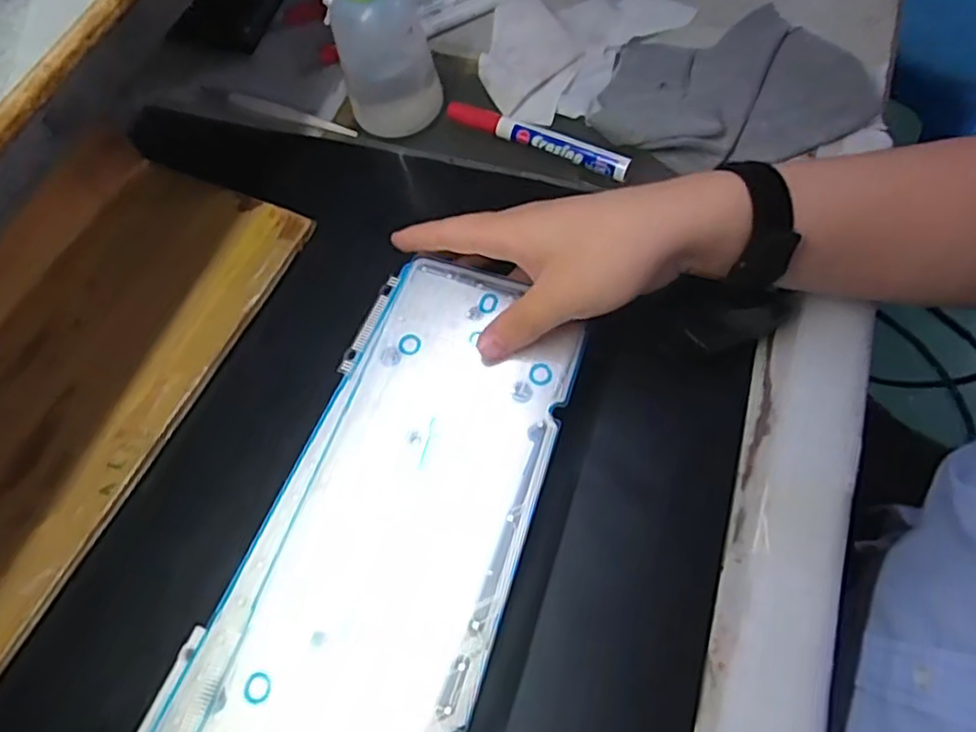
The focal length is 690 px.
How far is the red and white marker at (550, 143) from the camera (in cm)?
48.5
